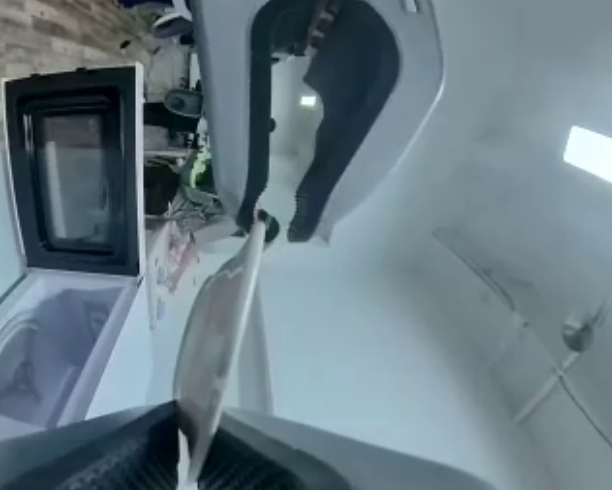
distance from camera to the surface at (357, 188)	11.5 cm
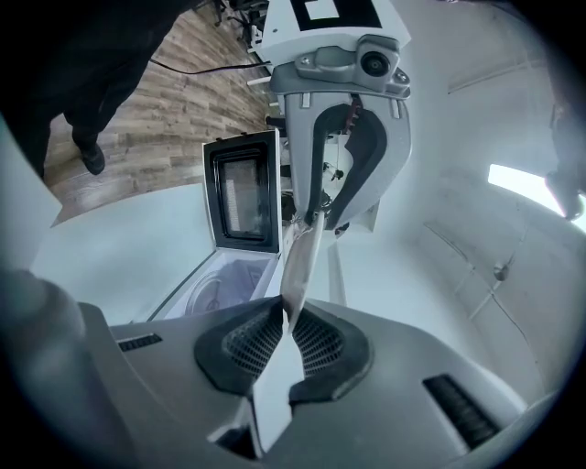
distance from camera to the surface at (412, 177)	178.7 cm
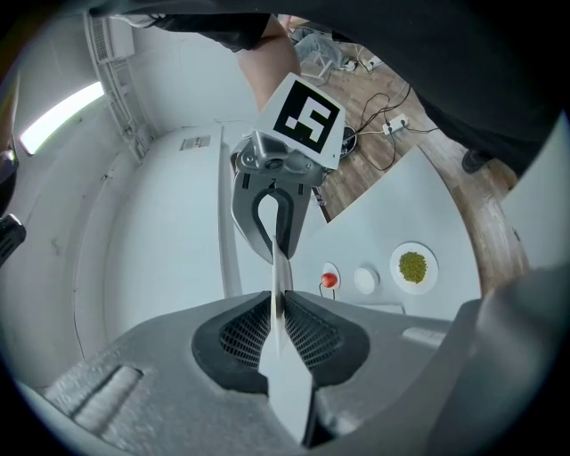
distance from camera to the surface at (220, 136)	216.7 cm
